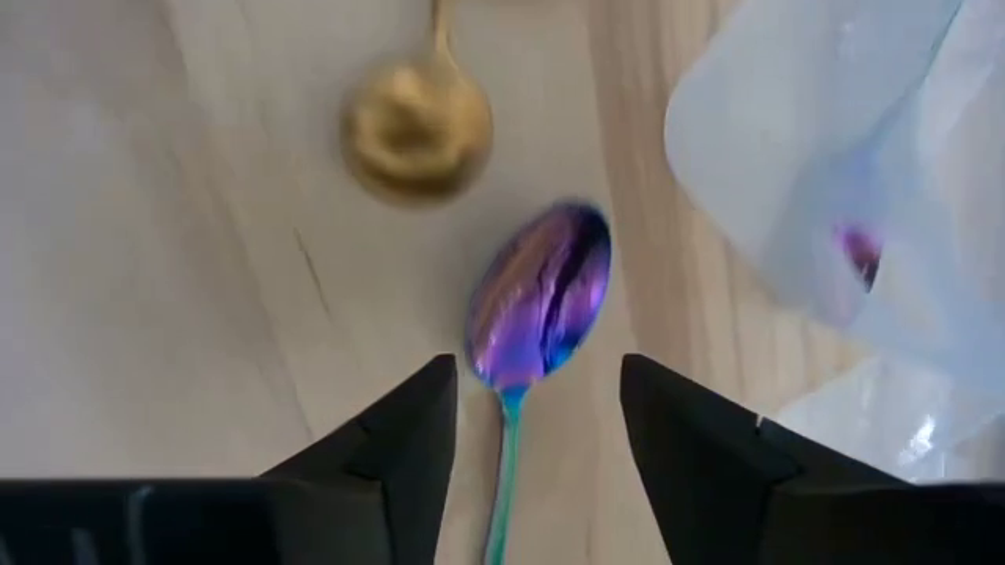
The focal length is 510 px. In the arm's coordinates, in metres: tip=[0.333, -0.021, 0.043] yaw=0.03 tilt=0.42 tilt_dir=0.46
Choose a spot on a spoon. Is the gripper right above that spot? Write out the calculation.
Spoon: at (416, 116)
Where the gripper would land: (491, 327)
Gap right in the image ≈ -0.018 m
Gap up in the image ≈ 0.057 m
Image right, in the arm's axes = (cos(yaw), sin(yaw)) = (cos(0.03), sin(0.03)) = (1.000, 0.030)
Image up, in the arm's axes = (-sin(yaw), cos(yaw)) = (-0.030, 1.000)
Move = gap right × image right + gap up × image up = -0.018 × (1.000, 0.030) + 0.057 × (-0.030, 1.000) = (-0.020, 0.056) m
Target = tip + move = (0.333, -0.021) + (-0.020, 0.056) = (0.313, 0.035) m
Length of the move = √((-0.020)² + 0.056²) = 0.059 m
Lined up (within 0.02 m)? 0.059 ≥ 0.02, so no
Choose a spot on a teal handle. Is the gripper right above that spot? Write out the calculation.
Teal handle: at (511, 397)
Where the gripper would land: (491, 327)
Gap right in the image ≈ 0.009 m
Gap up in the image ≈ -0.025 m
Image right, in the arm's axes = (cos(yaw), sin(yaw)) = (cos(0.03), sin(0.03)) = (1.000, 0.030)
Image up, in the arm's axes = (-sin(yaw), cos(yaw)) = (-0.030, 1.000)
Move = gap right × image right + gap up × image up = 0.009 × (1.000, 0.030) + (-0.025) × (-0.030, 1.000) = (0.010, -0.025) m
Target = tip + move = (0.333, -0.021) + (0.010, -0.025) = (0.343, -0.046) m
Length of the move = √(0.010² + (-0.025)²) = 0.027 m
Lined up (within 0.02 m)? 0.027 ≥ 0.02, so no
